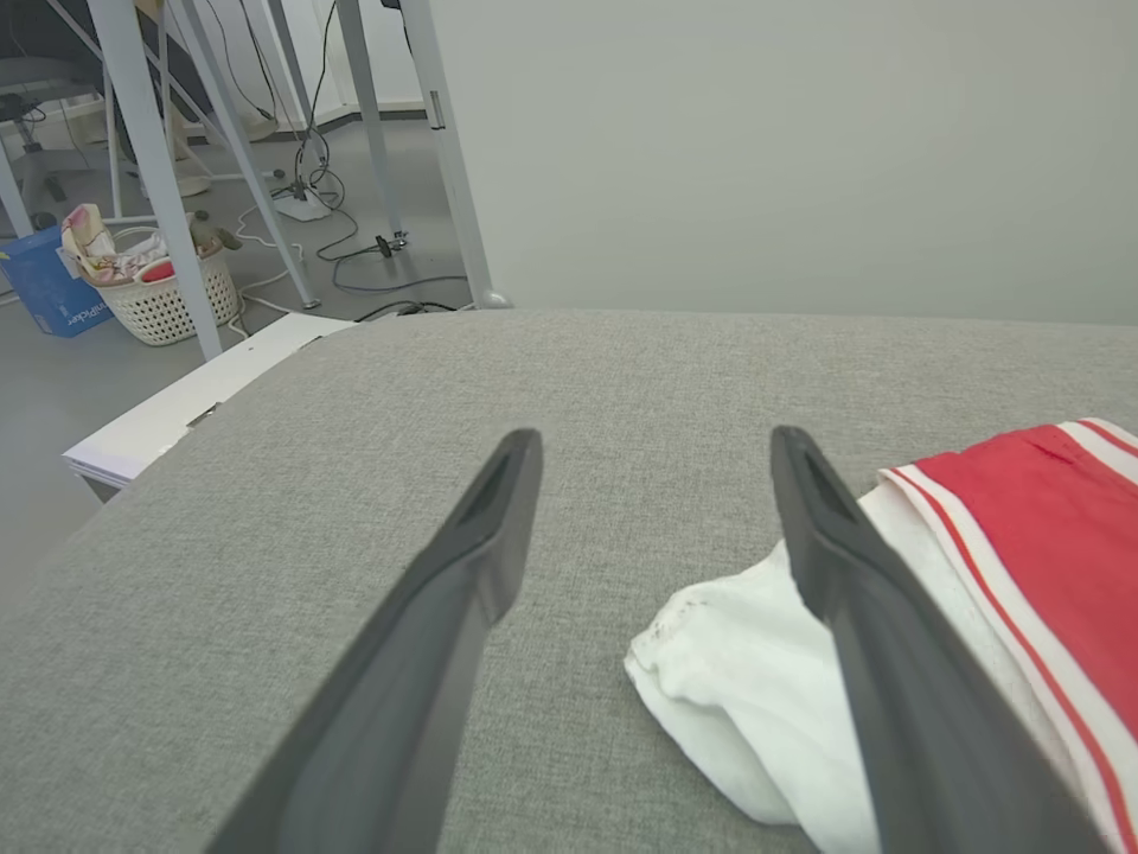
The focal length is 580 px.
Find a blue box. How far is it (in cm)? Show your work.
Position in the image: (52, 285)
Edge pixels: (24, 239), (80, 332)
Size in the image = √((80 - 24)² + (332 - 239)²) = 109 px
Actual size ≈ 20.5 cm
Depth = focal length × actual size / size in the image = 580 × 20.5 / 109 = 109.1 cm
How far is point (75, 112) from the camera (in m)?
1.983
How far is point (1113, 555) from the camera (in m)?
0.185
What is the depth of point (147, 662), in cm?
19.4
